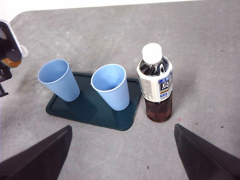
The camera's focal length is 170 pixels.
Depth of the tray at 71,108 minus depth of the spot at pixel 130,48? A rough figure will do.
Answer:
-102 millimeters.
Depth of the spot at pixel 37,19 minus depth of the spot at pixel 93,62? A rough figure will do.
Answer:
265 millimeters.
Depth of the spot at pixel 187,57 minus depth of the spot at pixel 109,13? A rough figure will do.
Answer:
-231 millimeters.
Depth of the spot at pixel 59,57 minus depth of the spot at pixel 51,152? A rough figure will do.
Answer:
543 millimeters.
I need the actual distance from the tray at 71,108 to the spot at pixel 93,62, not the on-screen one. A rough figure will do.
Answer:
185 millimeters.
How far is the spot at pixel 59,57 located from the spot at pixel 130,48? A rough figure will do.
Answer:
268 millimeters.
